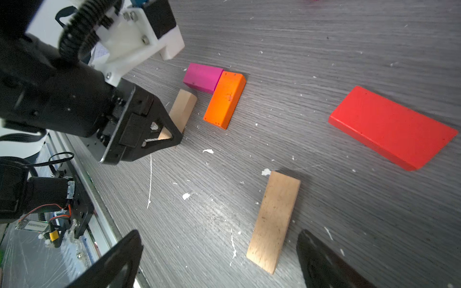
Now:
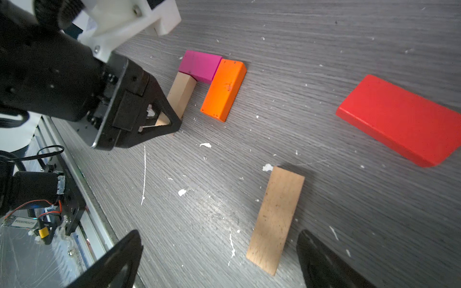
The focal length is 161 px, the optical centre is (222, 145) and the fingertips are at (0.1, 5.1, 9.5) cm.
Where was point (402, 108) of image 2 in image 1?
[387, 117]
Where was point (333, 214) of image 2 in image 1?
[328, 215]
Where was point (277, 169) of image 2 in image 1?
[275, 173]
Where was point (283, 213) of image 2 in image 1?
[281, 215]
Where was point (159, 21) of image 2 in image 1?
[164, 48]
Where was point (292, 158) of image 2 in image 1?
[289, 163]
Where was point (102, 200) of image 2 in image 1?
[110, 204]
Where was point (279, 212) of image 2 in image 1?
[277, 214]
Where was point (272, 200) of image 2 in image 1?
[270, 203]
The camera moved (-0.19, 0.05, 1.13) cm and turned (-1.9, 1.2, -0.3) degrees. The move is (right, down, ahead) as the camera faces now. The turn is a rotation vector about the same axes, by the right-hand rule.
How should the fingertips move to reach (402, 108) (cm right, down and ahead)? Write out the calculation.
Match in image 1: (387, 117)
Lens distortion: small
With the camera's turn undone = (387, 117) rotated by (1.9, -1.2, 0.3) degrees = (381, 113)
Disparity in x = 381 - 402 = -21 px
Pixels from centre = 381 - 222 = 159 px
Depth = (focal length * move right - pixels from centre * move ahead) / disparity = (161 * (-0.19) - 159 * 1.13) / (-21) = (-30.59 - 179.67) / (-21) = -210.26 / (-21) = 10.0 cm
Right of the camera ~ 11.2 cm
Down from the camera ~ -2.1 cm
Offset = (right, down, depth) - fingertips = (11.2, -2.1, 10.0) - (0.1, 5.1, 9.5) = (11.1, -7.2, 0.5) cm
Would closing now pinch that exact spot? no
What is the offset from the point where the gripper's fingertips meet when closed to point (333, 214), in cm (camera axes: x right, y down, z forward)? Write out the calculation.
Match in image 1: (328, 215)
Lens distortion: small
With the camera's turn undone = (328, 215) rotated by (1.9, -1.2, 0.3) degrees = (321, 208)
Disparity in x = 321 - 333 = -12 px
Pixels from centre = 321 - 222 = 99 px
Depth = (focal length * move right - pixels from centre * move ahead) / disparity = (161 * (-0.19) - 99 * 1.13) / (-12) = (-30.59 - 111.87) / (-12) = -142.46 / (-12) = 11.9 cm
Right of the camera ~ 8.3 cm
Down from the camera ~ 4.8 cm
Offset = (right, down, depth) - fingertips = (8.3, 4.8, 11.9) - (0.1, 5.1, 9.5) = (8.2, -0.3, 2.4) cm
Would closing now pinch that exact spot? no
